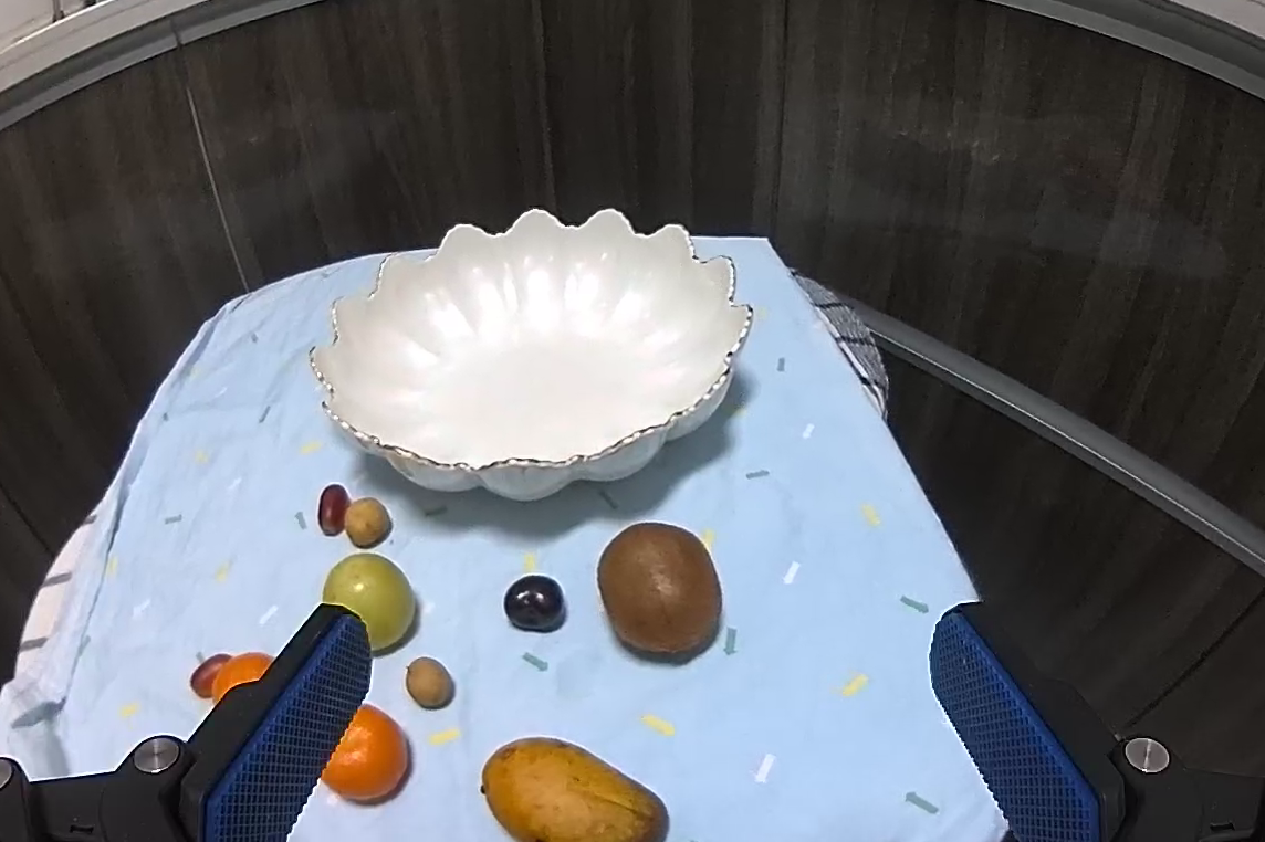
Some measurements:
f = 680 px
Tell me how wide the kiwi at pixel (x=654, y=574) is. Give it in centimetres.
5.4 cm

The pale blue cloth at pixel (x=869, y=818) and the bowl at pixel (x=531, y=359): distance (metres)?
0.371 m

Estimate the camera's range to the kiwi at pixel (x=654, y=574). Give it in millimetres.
296 mm

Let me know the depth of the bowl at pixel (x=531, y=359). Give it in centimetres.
48.8 cm

